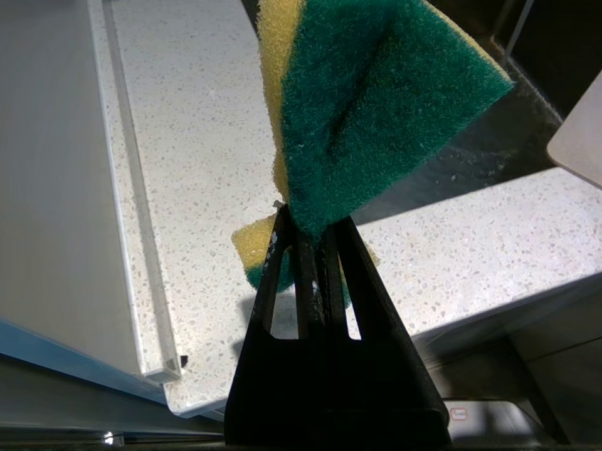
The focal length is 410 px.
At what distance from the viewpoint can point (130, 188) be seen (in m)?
0.324

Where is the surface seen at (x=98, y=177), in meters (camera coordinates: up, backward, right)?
(0.035, -0.285, -0.146)

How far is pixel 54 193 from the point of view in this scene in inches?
7.75

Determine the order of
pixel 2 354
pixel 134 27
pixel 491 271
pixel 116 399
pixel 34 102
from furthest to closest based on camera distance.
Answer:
pixel 134 27 > pixel 491 271 > pixel 116 399 > pixel 34 102 > pixel 2 354

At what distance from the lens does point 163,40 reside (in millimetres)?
471

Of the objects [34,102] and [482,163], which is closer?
[34,102]

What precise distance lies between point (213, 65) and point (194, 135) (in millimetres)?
104

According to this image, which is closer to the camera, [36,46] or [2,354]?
[2,354]

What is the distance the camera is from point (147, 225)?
339 mm

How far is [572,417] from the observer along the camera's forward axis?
935 mm

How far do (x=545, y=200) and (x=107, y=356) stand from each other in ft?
1.248

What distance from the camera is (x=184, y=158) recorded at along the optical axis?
39.2 centimetres

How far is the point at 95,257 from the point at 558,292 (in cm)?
35.0

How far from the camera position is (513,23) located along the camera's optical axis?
75.3 cm

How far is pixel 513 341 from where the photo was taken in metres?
1.055

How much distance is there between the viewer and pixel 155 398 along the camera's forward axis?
0.977 feet

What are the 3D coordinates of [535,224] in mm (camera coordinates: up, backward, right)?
(1, -372, 206)

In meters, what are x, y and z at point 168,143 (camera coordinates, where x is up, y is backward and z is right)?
(0.082, -0.399, -0.132)

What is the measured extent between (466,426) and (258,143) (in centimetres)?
77.2

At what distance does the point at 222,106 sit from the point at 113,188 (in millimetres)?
160

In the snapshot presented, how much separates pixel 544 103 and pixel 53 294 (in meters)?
0.808

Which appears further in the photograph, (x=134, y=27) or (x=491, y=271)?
(x=134, y=27)

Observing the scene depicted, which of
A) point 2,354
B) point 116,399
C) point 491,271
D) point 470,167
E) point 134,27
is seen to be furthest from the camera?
point 470,167
